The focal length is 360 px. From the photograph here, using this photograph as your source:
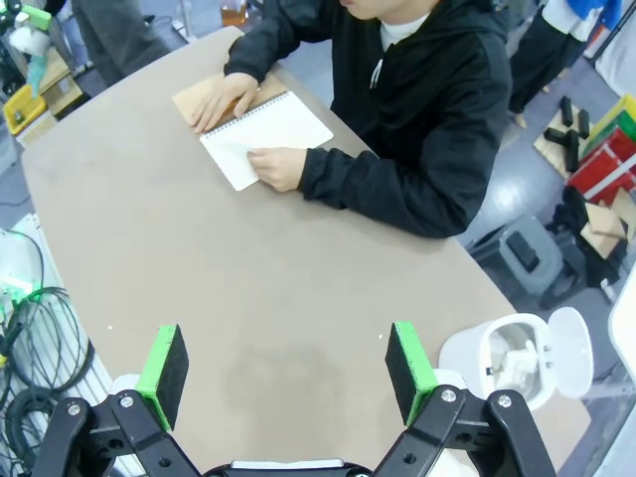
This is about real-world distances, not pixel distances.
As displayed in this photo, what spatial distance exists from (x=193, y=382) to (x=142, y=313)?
0.13 metres

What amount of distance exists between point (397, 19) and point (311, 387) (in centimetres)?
58.4

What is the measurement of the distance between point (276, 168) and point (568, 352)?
49.6cm

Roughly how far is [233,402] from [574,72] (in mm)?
3424

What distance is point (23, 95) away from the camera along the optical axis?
4.693 ft

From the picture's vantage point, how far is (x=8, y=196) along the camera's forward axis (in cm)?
145.9

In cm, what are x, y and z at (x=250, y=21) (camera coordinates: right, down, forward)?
(-43.3, -144.5, 197.0)

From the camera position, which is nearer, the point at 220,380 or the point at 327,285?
the point at 220,380

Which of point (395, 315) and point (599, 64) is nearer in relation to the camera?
point (395, 315)

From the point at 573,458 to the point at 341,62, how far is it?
2004 millimetres

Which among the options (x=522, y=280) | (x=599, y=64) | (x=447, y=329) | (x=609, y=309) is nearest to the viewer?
(x=447, y=329)

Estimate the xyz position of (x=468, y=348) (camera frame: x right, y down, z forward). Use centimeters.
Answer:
(20.0, 13.5, 44.1)

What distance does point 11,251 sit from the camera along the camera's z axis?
547 mm

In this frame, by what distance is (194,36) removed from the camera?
182.1cm

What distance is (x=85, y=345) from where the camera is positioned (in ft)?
1.96

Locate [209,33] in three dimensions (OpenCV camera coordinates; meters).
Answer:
(-0.700, -1.370, 1.957)

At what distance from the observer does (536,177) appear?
1797mm

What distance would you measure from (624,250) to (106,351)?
1722mm

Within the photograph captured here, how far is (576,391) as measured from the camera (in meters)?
0.33

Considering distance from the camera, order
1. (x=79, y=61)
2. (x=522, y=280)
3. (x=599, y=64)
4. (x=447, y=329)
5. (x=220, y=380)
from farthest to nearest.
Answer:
1. (x=599, y=64)
2. (x=79, y=61)
3. (x=522, y=280)
4. (x=447, y=329)
5. (x=220, y=380)

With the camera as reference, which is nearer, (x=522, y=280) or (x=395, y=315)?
(x=395, y=315)

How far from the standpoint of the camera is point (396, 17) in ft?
1.59

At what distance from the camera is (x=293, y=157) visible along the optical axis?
0.56 m
